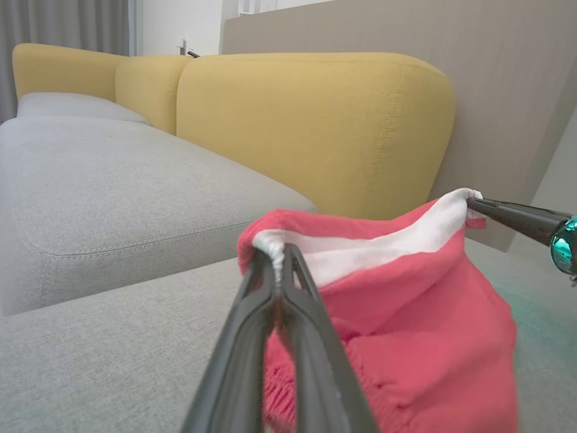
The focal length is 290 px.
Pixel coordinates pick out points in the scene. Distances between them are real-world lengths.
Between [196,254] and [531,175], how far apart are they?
2.557ft

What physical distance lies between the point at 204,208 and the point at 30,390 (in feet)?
1.20

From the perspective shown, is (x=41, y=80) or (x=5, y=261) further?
(x=41, y=80)

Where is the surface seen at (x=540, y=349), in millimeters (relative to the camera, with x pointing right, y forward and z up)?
(216, 246, -114)

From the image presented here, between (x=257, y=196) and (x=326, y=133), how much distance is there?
9.75 inches

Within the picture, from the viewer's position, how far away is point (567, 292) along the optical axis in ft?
1.24

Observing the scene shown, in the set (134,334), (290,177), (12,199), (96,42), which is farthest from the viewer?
(96,42)

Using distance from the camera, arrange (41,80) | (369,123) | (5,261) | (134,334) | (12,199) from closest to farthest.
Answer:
(134,334) → (5,261) → (12,199) → (369,123) → (41,80)

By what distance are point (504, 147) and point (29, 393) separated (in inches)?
36.16

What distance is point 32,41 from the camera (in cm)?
242.9

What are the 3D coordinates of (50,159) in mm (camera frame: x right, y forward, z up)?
(-485, 574, 117)

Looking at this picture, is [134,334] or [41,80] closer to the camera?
[134,334]

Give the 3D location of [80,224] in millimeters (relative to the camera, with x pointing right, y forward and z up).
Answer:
(-281, 380, -11)

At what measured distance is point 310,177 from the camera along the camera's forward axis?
75.6cm

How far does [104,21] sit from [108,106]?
5.507 ft

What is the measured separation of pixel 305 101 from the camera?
2.477ft

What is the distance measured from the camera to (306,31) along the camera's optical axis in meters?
1.17

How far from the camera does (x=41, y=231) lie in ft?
1.19

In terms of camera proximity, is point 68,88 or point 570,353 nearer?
point 570,353

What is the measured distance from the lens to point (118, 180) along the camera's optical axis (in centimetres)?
51.2

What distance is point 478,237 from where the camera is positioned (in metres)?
0.78

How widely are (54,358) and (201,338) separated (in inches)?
3.47

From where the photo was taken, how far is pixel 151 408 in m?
0.14
